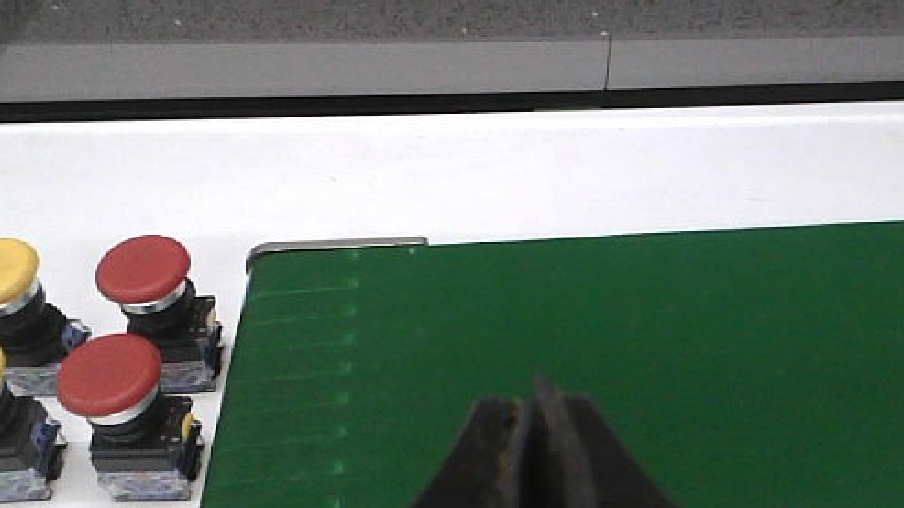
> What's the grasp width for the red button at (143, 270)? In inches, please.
1.4 inches, roughly.
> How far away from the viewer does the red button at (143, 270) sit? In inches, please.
Around 14.9 inches.
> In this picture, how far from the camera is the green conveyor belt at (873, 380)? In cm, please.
Around 34.7 centimetres.
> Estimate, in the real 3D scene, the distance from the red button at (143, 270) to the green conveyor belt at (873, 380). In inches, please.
That's roughly 11.7 inches.
